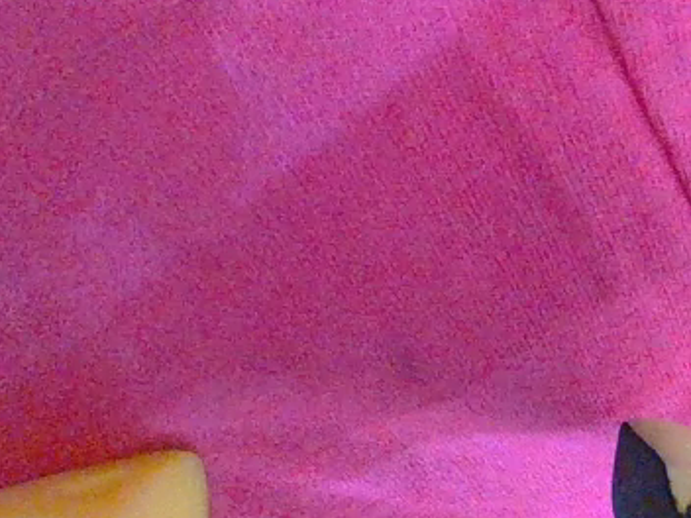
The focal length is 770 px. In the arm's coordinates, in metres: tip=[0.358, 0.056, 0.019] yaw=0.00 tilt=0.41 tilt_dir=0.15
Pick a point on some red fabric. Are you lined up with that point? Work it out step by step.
Red fabric: pixel (364, 104)
Where the gripper would land: (400, 461)
Error right in the image ~ -0.001 m
Error up in the image ~ 0.045 m
Image right, in the arm's axes = (cos(yaw), sin(yaw)) = (cos(0.00), sin(0.00)) = (1.000, 0.000)
Image up, in the arm's axes = (-sin(yaw), cos(yaw)) = (0.000, 1.000)
Move = error right * image right + error up * image up = -0.001 * (1.000, 0.000) + 0.045 * (0.000, 1.000) = (-0.001, 0.045) m
New position = tip + move = (0.358, 0.056) + (-0.001, 0.045) = (0.357, 0.101) m
Distance to move = sqrt((-0.001)**2 + 0.045**2) = 0.045 m
Lined up (within 0.02 m)? 0.045 >= 0.02, so no
